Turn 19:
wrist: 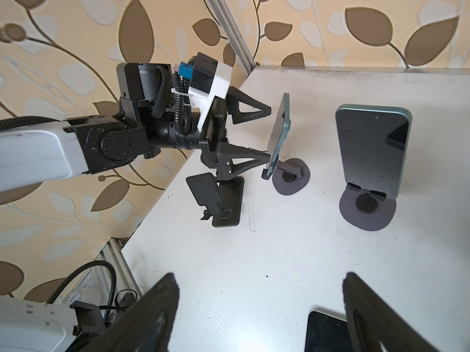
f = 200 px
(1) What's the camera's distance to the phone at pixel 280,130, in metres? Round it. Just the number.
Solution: 0.29
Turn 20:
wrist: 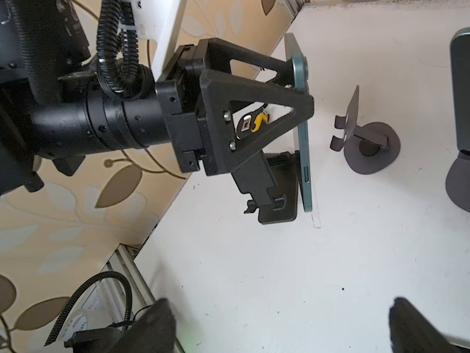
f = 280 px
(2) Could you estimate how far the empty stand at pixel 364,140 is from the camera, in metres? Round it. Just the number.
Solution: 0.41
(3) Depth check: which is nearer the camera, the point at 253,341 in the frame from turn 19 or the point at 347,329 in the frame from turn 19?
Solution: point at 347,329 in the frame from turn 19
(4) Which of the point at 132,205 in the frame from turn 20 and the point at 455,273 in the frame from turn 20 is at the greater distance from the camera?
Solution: point at 132,205 in the frame from turn 20
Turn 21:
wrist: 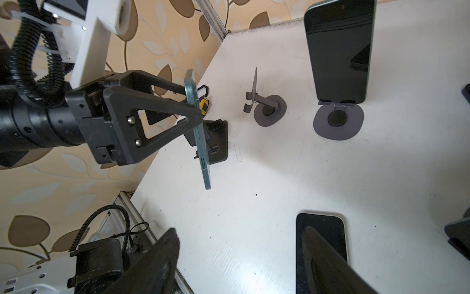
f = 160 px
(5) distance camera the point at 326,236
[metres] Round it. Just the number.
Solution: 0.25
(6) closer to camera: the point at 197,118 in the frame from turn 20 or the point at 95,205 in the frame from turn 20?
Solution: point at 197,118 in the frame from turn 20
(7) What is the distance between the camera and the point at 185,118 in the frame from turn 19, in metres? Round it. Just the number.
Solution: 0.29
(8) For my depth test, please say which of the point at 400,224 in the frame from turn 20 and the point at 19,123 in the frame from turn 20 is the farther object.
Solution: point at 400,224 in the frame from turn 20
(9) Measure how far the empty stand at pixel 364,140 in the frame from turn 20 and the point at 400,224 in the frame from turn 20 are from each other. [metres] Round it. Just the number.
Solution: 0.13
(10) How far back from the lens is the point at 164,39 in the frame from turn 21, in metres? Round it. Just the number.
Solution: 0.59
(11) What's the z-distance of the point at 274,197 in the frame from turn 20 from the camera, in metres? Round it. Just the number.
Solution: 0.43
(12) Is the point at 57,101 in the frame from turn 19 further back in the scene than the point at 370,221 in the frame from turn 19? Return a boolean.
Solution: true
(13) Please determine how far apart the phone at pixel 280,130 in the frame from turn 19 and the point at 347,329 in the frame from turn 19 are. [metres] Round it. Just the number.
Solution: 0.28
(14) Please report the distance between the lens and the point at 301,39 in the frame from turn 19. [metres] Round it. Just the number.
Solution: 0.53
